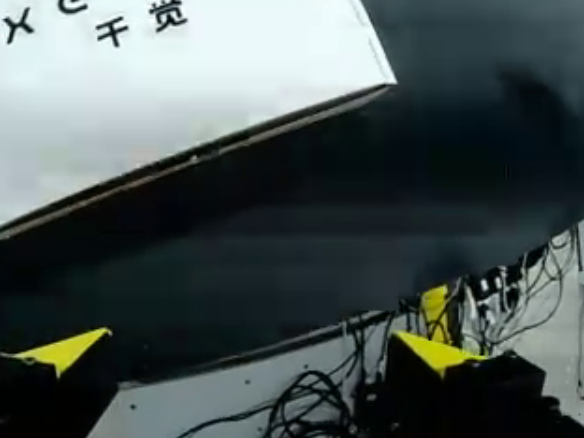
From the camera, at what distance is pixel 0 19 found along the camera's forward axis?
0.402 ft

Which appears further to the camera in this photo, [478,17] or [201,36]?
[478,17]

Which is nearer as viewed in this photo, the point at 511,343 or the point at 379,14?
the point at 379,14

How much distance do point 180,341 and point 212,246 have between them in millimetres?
51

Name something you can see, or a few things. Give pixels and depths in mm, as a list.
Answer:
- white box (156, 36): 140 mm

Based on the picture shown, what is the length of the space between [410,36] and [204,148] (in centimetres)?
14.4

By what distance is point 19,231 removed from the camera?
16.1 cm

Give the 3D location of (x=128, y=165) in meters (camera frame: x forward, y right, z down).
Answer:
(0.139, -0.062, -0.020)

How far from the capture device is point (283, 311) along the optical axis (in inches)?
7.73

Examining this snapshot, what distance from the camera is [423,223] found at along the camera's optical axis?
212mm

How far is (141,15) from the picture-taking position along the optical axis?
13.8 centimetres

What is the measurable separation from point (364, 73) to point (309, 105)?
3.0 cm

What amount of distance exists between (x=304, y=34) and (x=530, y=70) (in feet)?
0.617

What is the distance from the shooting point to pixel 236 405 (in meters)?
0.857

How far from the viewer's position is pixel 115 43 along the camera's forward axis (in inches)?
5.36

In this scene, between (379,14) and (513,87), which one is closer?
(379,14)

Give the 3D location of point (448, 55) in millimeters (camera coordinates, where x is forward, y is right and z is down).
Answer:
(215, 98, -98)

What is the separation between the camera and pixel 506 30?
0.227 meters
